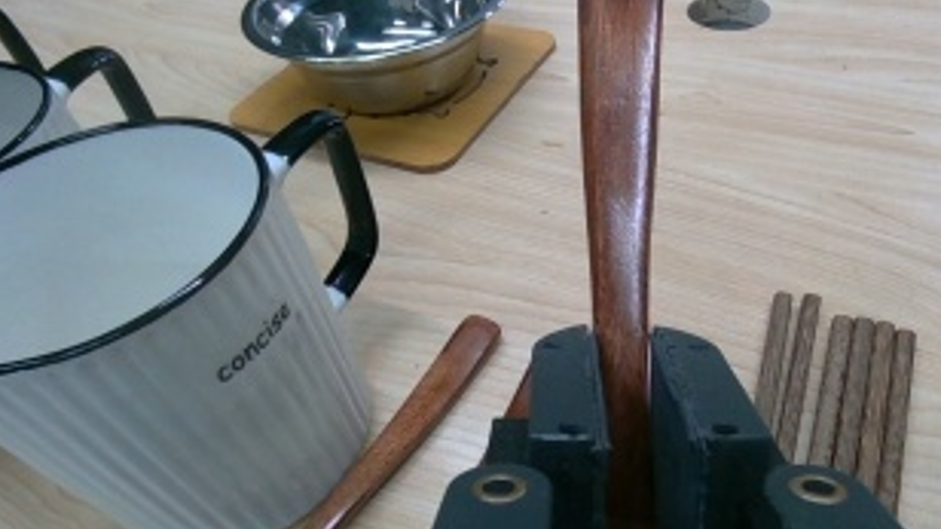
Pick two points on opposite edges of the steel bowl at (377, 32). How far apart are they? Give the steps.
Real size ≈ 10.4 cm
Edge pixels: (255, 44), (478, 44)
Apparent size = 478 - 255 = 223 px
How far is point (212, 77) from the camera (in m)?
0.391
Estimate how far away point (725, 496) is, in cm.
7.6
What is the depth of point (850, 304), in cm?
24.9
